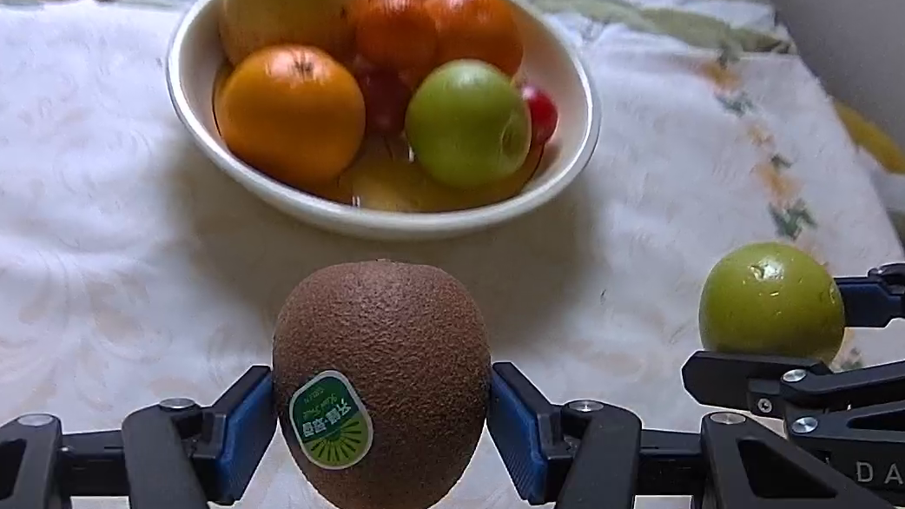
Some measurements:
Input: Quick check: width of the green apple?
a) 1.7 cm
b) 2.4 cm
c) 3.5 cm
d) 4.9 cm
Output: d)
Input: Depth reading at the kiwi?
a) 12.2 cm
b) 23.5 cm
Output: a)
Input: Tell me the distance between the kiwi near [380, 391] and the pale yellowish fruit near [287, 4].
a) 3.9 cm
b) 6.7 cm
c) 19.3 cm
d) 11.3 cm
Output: c)
